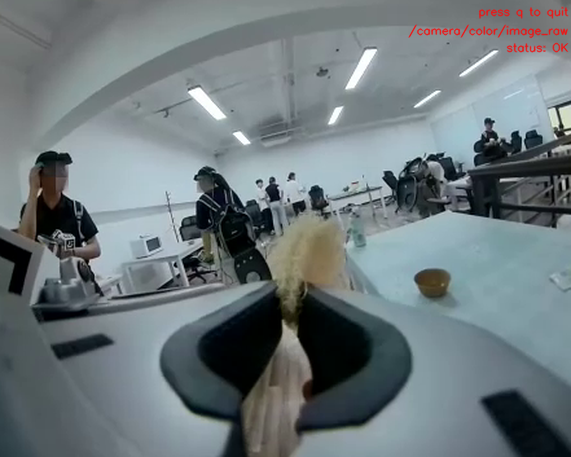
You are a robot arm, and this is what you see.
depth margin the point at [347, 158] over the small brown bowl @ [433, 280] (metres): 4.6
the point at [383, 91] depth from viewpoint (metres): 4.2
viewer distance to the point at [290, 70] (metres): 2.7
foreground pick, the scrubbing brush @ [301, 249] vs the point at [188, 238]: scrubbing brush @ [301, 249]
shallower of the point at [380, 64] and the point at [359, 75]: point at [359, 75]
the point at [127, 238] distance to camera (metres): 2.5
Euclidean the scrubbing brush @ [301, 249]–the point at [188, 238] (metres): 3.8
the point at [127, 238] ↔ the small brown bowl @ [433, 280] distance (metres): 3.4
